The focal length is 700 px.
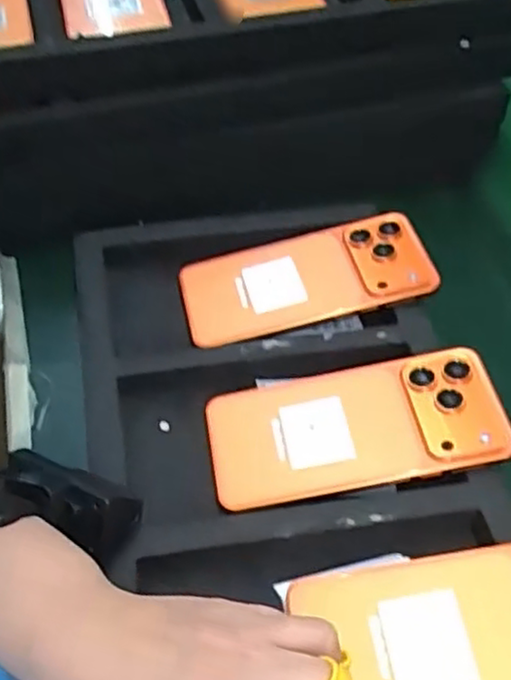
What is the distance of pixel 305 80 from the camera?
51.7 centimetres

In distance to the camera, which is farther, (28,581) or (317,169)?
(317,169)

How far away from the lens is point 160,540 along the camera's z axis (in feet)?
1.165

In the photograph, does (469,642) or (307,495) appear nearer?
(469,642)

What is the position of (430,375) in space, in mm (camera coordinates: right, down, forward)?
(102, 21, 416)

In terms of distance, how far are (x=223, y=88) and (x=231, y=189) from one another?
70mm

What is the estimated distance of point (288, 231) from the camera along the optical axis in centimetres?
51.1

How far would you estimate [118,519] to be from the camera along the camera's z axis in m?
0.336

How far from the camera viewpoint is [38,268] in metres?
0.519

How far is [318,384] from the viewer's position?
1.388 ft

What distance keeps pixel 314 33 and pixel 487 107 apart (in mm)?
158

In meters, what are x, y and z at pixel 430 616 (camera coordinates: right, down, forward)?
(0.083, 0.131, 0.331)

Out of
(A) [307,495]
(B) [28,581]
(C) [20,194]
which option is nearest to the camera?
(B) [28,581]

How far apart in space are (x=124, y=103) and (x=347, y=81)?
163 mm

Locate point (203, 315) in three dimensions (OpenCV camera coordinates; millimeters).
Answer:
(-34, -16, 467)

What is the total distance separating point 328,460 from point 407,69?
306mm

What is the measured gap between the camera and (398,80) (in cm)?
53.0

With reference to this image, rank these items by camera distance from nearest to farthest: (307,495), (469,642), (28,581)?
(28,581) → (469,642) → (307,495)

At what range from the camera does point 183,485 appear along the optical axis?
0.388 metres

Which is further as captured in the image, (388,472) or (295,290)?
(295,290)

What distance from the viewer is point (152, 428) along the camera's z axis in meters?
0.421

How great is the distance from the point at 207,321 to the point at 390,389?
127 millimetres

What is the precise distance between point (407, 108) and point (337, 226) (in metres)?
0.114
